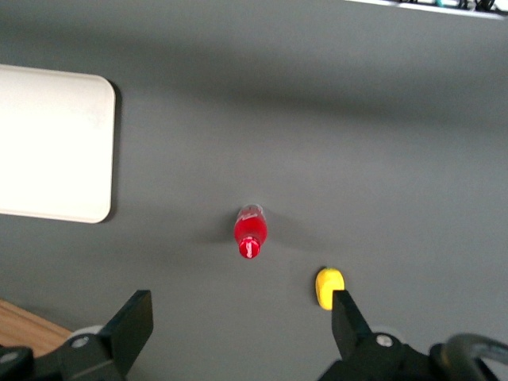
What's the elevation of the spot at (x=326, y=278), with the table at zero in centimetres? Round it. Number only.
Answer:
4
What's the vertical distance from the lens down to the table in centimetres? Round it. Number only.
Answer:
57
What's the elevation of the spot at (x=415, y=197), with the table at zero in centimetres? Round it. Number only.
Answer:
0
